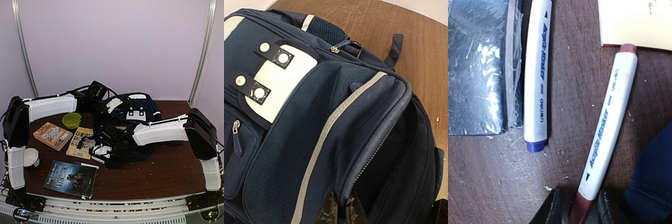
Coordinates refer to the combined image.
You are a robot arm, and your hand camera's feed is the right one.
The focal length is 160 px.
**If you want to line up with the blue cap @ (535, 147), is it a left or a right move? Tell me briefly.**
Left.

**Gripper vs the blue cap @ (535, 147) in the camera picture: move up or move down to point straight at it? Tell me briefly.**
Shift up.

